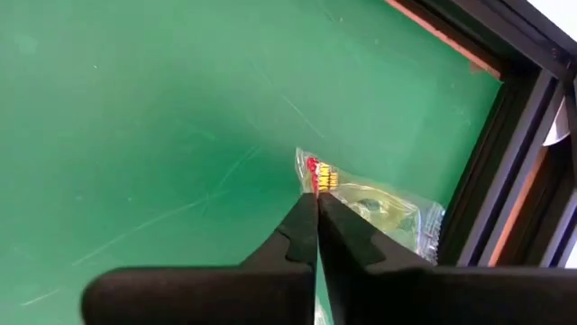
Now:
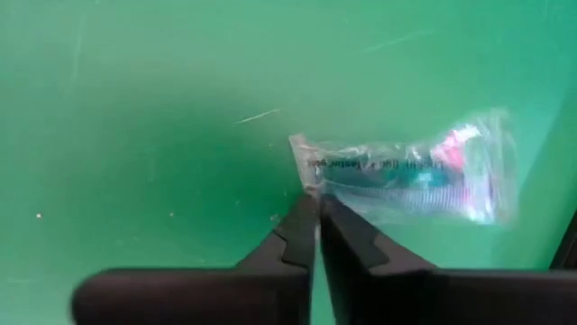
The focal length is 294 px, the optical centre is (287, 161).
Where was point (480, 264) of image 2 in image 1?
out of view
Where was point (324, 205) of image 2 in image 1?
on the gripper
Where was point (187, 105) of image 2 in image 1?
out of view
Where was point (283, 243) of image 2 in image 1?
on the gripper
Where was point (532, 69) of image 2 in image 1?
hidden
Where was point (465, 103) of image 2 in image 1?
hidden
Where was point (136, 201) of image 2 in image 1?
out of view
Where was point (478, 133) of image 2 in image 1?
hidden
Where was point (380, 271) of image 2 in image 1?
on the gripper
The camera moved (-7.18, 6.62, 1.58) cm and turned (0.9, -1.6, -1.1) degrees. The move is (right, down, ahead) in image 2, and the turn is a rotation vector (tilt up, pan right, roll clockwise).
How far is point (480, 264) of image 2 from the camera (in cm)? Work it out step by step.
In image 1: out of view, so can't triangulate
Depth by eye: about 12.0 cm
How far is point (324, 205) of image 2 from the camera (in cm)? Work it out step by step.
In image 1: it moves with the camera, so can't triangulate
Depth by eye: about 9.8 cm
